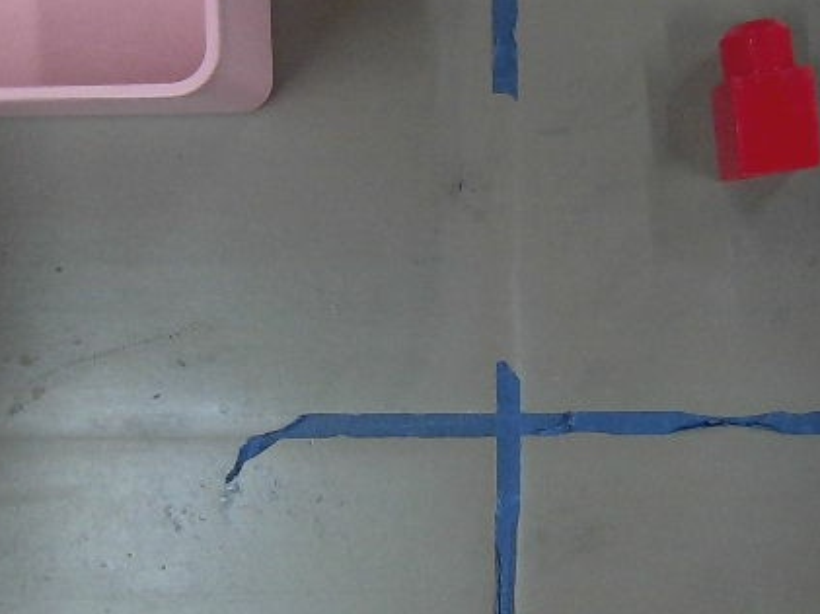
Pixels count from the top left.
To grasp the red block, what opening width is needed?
39 millimeters
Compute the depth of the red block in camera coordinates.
329 millimeters
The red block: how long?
58 millimeters
